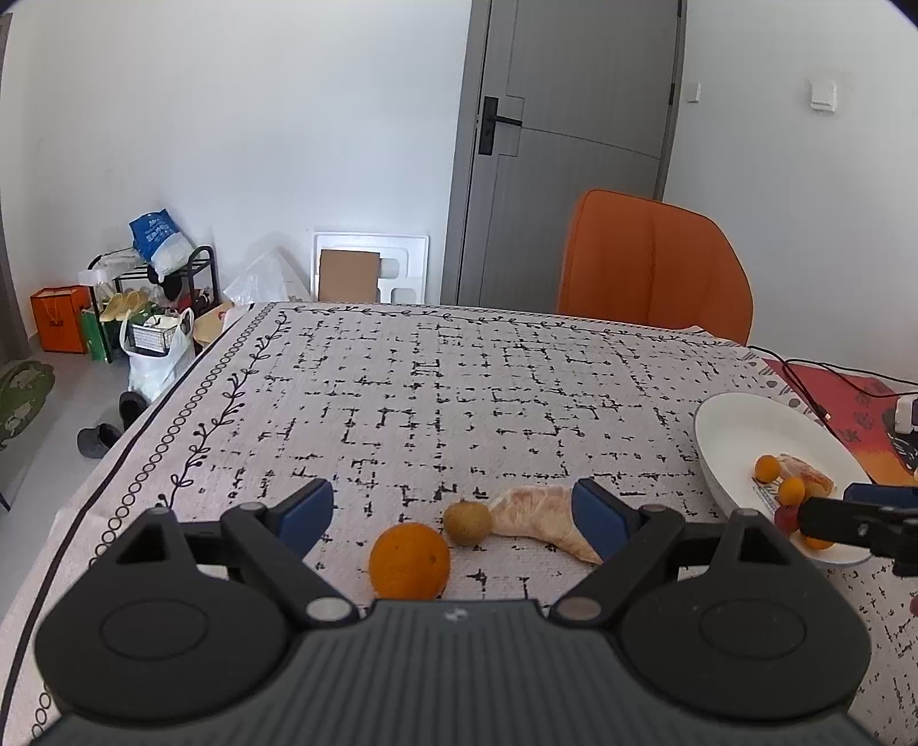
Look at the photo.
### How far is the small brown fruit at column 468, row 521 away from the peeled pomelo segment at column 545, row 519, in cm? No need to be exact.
Roughly 5 cm.

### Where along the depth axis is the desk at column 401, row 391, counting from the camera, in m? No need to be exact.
It's 0.34 m away.

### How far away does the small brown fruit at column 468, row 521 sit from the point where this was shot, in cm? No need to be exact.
About 22 cm from the camera.

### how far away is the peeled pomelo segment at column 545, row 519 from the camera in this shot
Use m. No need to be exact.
It's about 0.23 m away.

